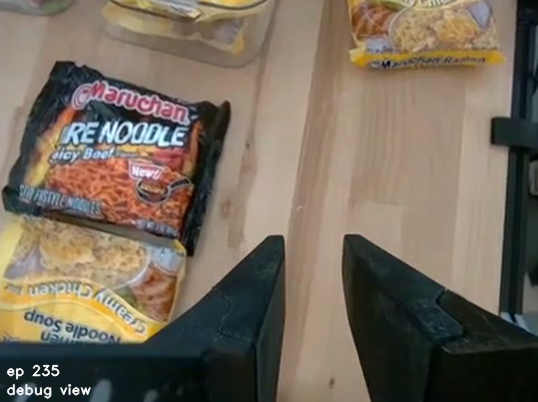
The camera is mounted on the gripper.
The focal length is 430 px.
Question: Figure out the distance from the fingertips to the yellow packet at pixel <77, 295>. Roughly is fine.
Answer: That's about 25 cm.

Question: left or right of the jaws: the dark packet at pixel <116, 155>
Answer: Left!

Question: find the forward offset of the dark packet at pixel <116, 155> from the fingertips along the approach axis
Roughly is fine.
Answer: Estimated 21 cm.

